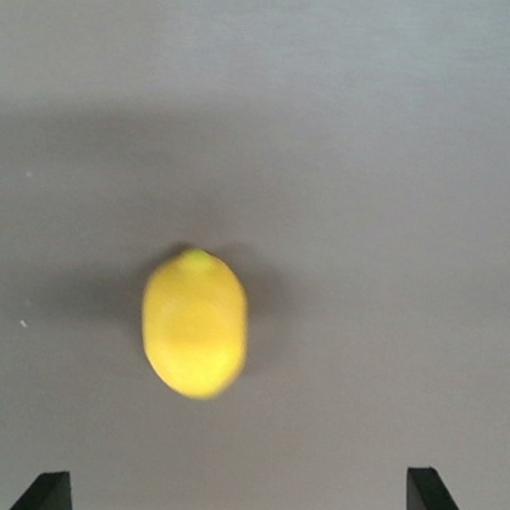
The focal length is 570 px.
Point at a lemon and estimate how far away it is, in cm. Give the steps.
Pixel: (193, 299)
Opposite edges: (194, 249), (194, 397)
Apparent span = 397 − 249 = 148 px
Real span ≈ 8.7 cm
Distance = focal length × real span / apparent span = 570 × 8.7 / 148 = 33.5 cm
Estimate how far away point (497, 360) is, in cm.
38.2
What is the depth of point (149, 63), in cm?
31.4
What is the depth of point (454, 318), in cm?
37.1
